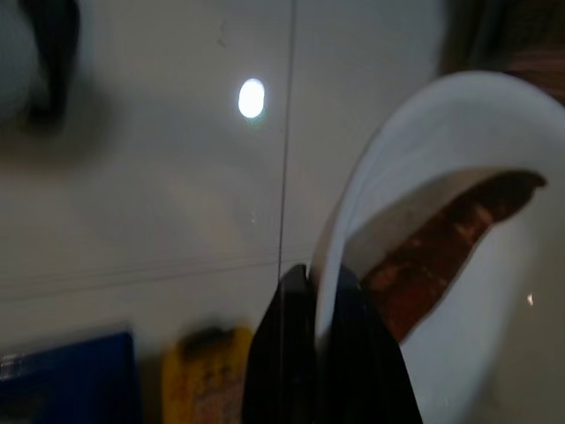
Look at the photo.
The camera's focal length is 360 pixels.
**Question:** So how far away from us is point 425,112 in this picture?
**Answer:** About 0.112 meters.

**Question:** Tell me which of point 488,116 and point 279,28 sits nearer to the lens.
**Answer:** Point 488,116.

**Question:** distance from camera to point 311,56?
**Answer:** About 0.641 meters.

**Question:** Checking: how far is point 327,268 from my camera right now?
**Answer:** About 0.078 meters.

